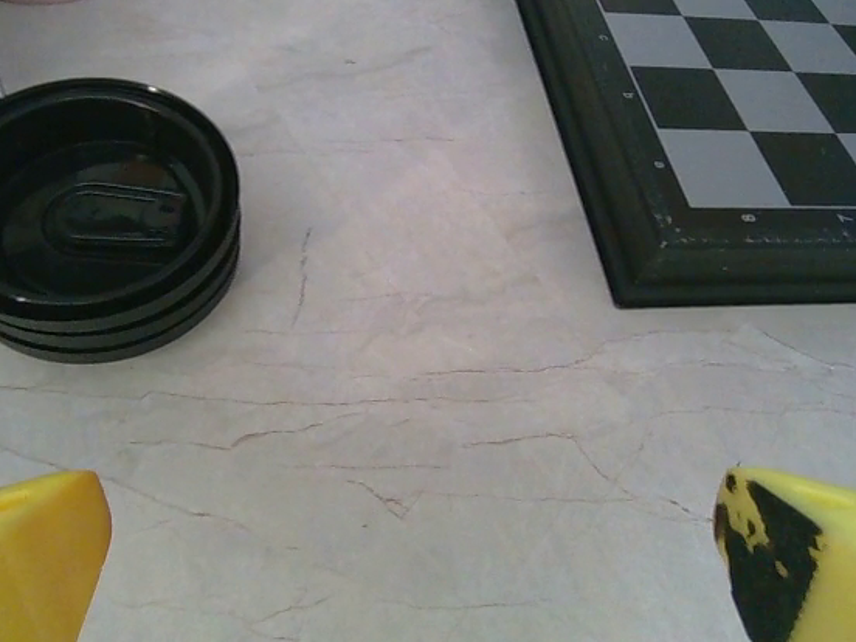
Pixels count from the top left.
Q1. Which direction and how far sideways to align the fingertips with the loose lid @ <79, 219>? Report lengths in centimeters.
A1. left by 10.7 cm

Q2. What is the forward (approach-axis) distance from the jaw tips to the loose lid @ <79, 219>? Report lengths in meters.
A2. 0.117 m

